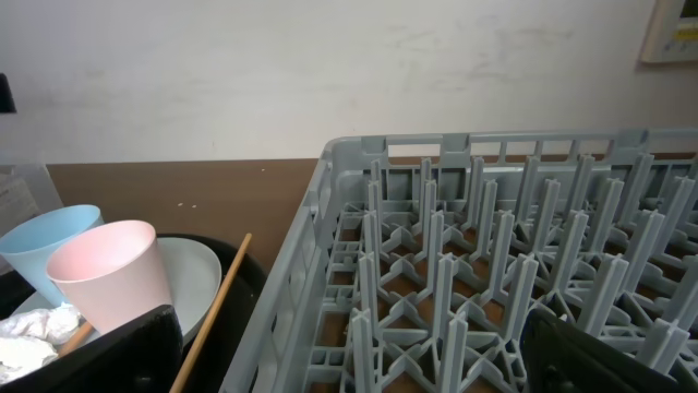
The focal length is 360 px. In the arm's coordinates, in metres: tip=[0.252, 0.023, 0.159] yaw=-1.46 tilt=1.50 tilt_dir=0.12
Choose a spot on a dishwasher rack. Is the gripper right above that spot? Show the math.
Dishwasher rack: pixel (491, 272)
Where the gripper would land: below the image
Error right in the image ≈ 0.115 m
Error up in the image ≈ 0.171 m
Image right, in the arm's axes = (cos(yaw), sin(yaw)) = (cos(-1.46), sin(-1.46)) = (0.111, -0.994)
Image up, in the arm's axes = (-sin(yaw), cos(yaw)) = (0.994, 0.111)
Move = error right × image right + error up × image up = 0.115 × (0.111, -0.994) + 0.171 × (0.994, 0.111) = (0.183, -0.095) m
New position = tip + move = (0.252, 0.023) + (0.183, -0.095) = (0.435, -0.072) m
Length of the move = √(0.183² + (-0.095)²) = 0.206 m
Lined up (within 0.02 m)? 0.206 ≥ 0.02, so no
